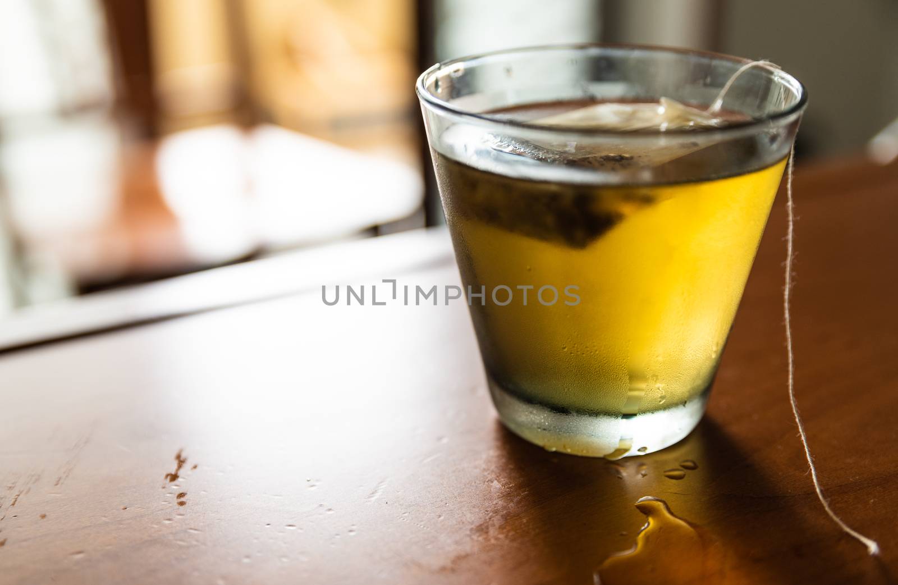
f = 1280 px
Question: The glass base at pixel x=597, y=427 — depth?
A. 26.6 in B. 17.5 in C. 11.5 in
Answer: C

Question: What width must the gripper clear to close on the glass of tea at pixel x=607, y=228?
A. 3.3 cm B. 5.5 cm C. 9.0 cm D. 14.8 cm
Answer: C

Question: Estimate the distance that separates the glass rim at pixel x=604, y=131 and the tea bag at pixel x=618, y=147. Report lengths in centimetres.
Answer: 1.4 cm

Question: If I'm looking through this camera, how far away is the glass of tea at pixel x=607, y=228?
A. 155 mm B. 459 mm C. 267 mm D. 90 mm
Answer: C

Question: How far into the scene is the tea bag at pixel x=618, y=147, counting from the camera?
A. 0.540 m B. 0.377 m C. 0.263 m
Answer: C

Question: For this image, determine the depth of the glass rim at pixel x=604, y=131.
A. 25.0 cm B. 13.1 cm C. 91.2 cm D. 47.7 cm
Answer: A

